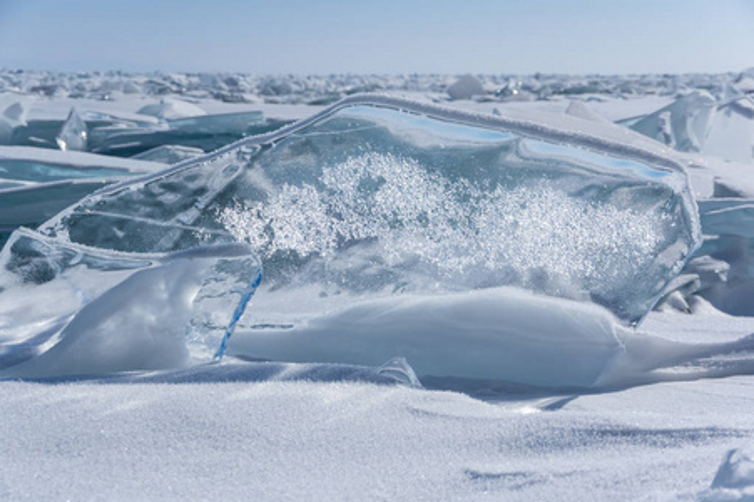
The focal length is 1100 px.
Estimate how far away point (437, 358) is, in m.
2.43
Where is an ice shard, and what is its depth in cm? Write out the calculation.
Location: (417, 211)
Opposite edges: (50, 221), (697, 216)
Size in the image = √((697 − 50)² + (221 − 216)²) = 647 px
Real size ≈ 150.0 cm
Depth = focal length × real size / size in the image = 1100 × 150.0 / 647 = 255.0 cm
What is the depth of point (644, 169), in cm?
250.1
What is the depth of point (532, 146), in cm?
252.0
